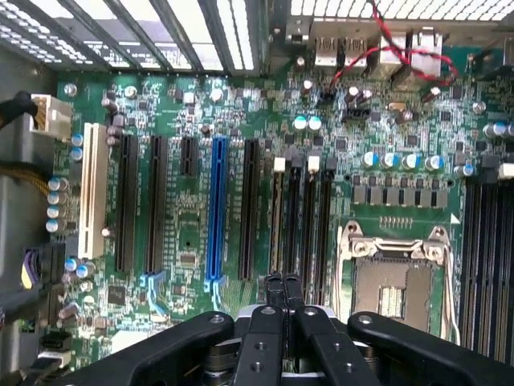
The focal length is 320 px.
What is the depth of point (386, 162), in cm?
19.7
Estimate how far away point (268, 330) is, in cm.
9.6
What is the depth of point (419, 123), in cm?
20.4
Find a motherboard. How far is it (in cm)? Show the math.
Position in the image: (197, 185)
Edges: (48, 222), (465, 194)
Apparent size = √((465 − 48)² + (222 − 194)²) = 418 px
Physical size ≈ 27.2 cm
Depth = focal length × physical size ÷ apparent size = 320 × 27.2 ÷ 418 = 20.8 cm
